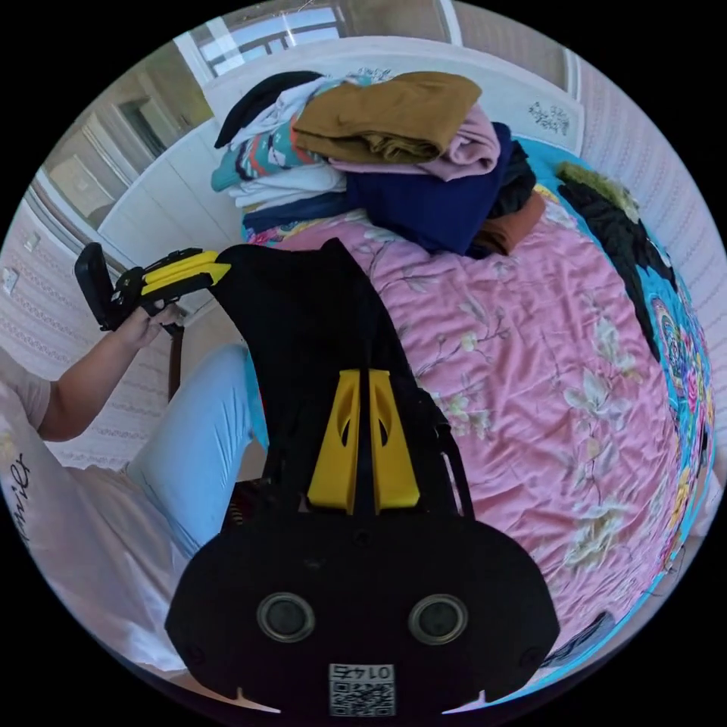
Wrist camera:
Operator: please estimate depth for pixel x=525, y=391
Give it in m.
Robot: about 0.291m
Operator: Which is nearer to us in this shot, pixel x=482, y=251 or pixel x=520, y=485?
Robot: pixel x=520, y=485
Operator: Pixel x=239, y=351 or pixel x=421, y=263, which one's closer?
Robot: pixel x=421, y=263
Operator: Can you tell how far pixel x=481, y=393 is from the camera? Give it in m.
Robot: about 0.302m
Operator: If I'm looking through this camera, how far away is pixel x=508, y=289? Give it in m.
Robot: about 0.338m
